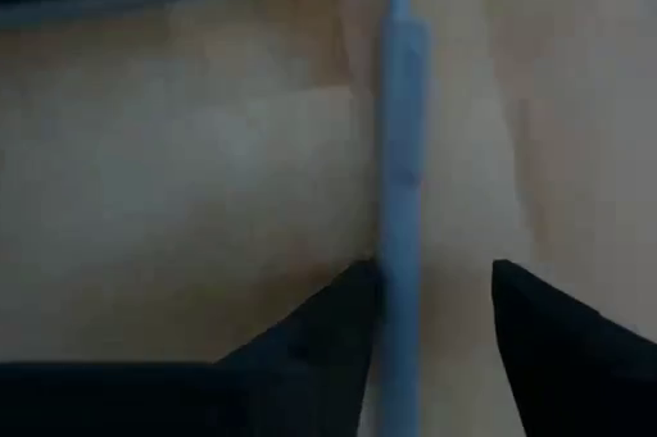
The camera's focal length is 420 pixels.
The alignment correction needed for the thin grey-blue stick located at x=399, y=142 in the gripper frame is 0.8 cm left and 3.2 cm up.
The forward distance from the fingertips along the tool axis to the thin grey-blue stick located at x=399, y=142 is 1.7 cm.
